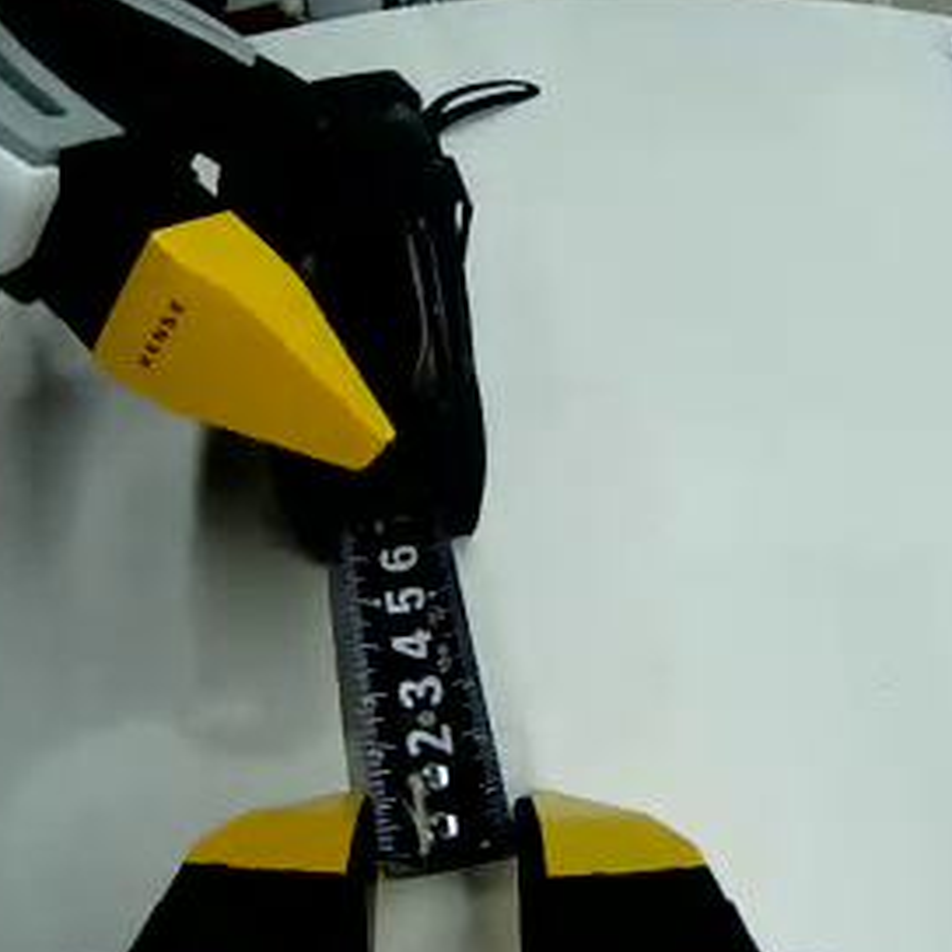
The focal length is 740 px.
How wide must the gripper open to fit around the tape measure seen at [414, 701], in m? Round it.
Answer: 0.02
